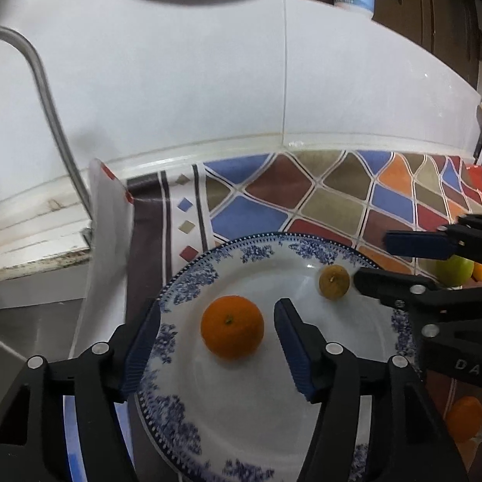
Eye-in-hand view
Q: Suppose you stand behind the camera facing the same way. Which shoulder, left or right, is the small fruit at x=335, y=282 closer to?
A: Right
Q: Which direction, as seen by the camera, would carry the orange at x=232, y=326 away from the small fruit at x=335, y=282 rather than toward it: left or right?
A: Left
